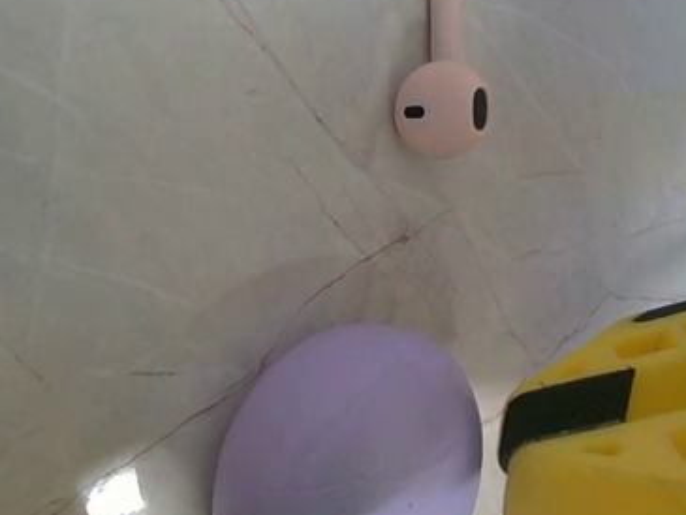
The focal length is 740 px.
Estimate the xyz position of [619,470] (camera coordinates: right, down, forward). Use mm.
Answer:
(36, 28, 95)

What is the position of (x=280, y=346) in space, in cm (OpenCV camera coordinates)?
(-1.0, 1.4, 11.4)

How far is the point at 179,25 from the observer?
3.80 inches

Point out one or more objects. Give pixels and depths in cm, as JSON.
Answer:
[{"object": "glossy lilac round disc", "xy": [346, 482], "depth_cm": 10.2}, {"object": "pale pink stemmed earbud", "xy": [444, 98], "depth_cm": 11.8}]

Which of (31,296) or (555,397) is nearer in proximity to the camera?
(31,296)

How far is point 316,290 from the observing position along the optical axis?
0.12 metres

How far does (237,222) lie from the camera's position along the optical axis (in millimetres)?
106

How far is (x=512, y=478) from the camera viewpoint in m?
0.11

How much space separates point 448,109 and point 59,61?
58 mm

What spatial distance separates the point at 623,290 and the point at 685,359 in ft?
0.25

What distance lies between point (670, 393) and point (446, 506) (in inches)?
1.67

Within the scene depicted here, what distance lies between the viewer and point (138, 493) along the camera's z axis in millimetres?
99

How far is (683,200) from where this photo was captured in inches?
8.49

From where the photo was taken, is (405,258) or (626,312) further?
(626,312)

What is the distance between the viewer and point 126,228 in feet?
0.31

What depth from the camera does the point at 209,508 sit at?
0.353 ft

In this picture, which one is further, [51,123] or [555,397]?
[555,397]
